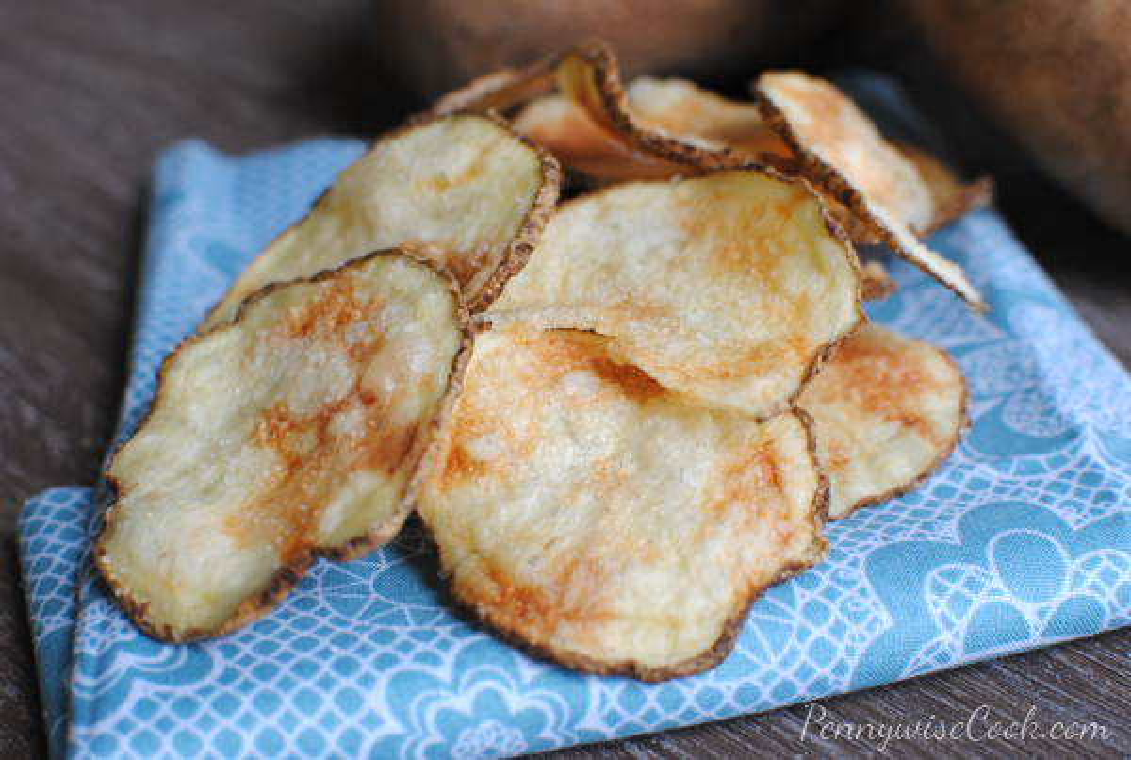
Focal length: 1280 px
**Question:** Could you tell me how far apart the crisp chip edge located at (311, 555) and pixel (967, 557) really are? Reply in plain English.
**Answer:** Somewhere around 0.09 m.

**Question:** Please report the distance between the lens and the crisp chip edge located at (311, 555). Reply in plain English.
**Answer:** Its depth is about 0.16 m.

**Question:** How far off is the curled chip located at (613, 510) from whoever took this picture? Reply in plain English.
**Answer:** The depth is 0.17 m.

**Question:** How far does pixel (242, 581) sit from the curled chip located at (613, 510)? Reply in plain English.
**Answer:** The distance is about 0.05 m.

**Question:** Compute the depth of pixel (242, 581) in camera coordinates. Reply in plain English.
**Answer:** Somewhere near 0.17 m.

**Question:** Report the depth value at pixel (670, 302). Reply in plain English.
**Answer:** About 0.19 m.

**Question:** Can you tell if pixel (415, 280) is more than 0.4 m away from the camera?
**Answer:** no

